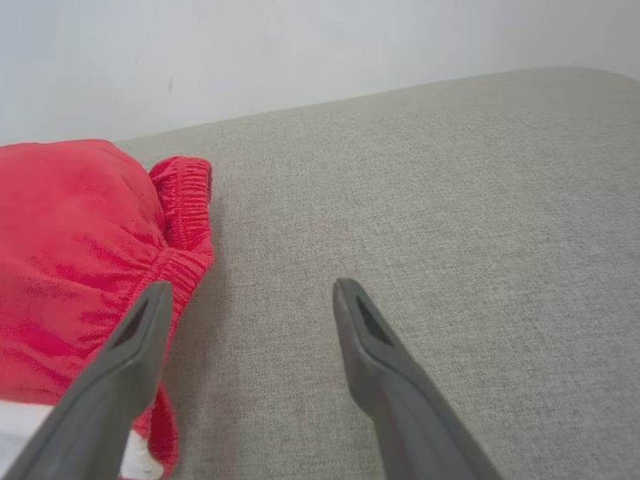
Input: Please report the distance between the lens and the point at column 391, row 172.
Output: The point at column 391, row 172 sits about 25.5 cm away.
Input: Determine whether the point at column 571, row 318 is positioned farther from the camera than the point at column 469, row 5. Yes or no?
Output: No
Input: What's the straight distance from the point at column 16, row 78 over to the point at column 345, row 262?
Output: 53.5 cm or so.
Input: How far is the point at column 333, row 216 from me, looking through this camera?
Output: 22.4 cm, roughly.
